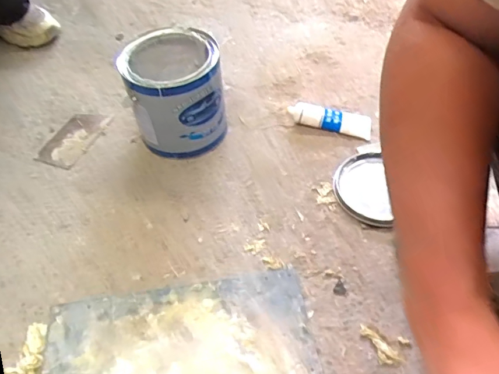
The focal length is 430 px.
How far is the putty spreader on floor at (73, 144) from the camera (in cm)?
78.6
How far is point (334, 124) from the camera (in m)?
0.77
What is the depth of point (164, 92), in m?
0.65
